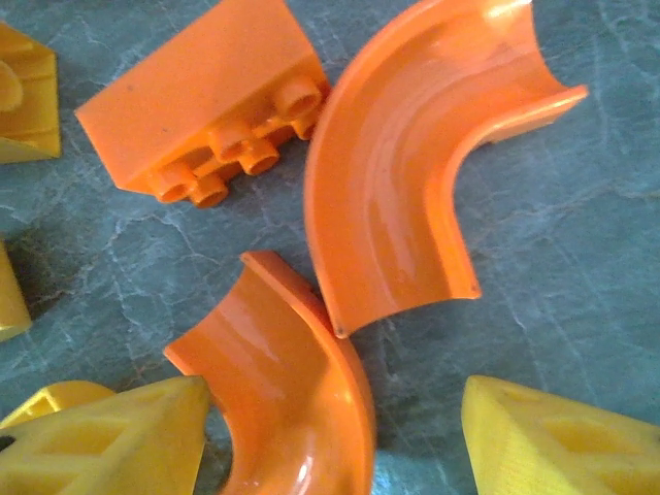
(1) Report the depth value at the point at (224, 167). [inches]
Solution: 3.9 inches
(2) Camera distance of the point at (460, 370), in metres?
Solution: 0.100 metres
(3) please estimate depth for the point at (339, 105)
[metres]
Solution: 0.087 metres
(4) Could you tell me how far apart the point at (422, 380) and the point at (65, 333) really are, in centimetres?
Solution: 10.3 centimetres
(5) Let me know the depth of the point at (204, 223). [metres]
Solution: 0.111 metres
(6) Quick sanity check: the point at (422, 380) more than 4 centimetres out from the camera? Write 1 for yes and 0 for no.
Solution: 1
